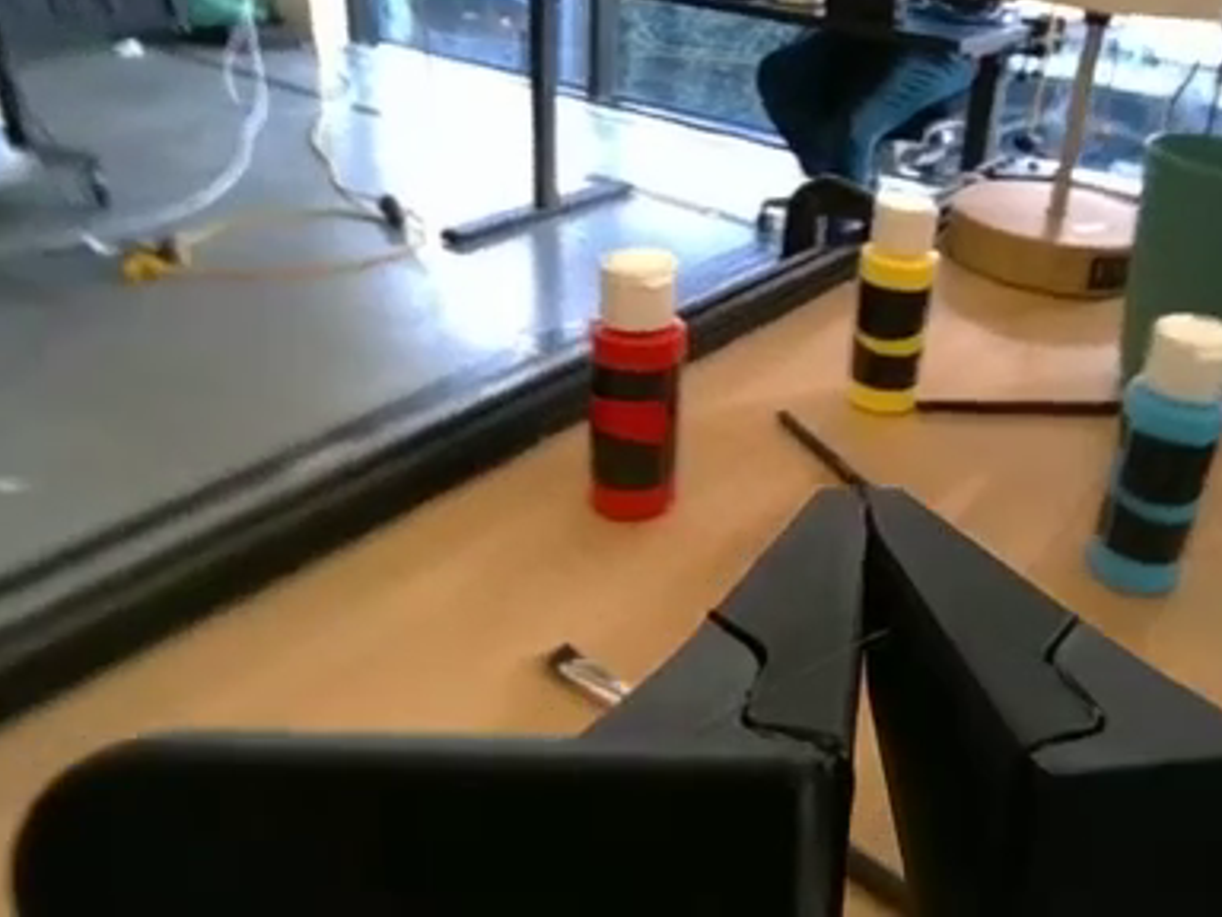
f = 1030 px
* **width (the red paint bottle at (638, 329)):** 0.030 meters
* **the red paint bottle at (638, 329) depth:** 0.358 meters
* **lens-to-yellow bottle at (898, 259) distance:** 0.451 meters
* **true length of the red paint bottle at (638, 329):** 0.103 meters
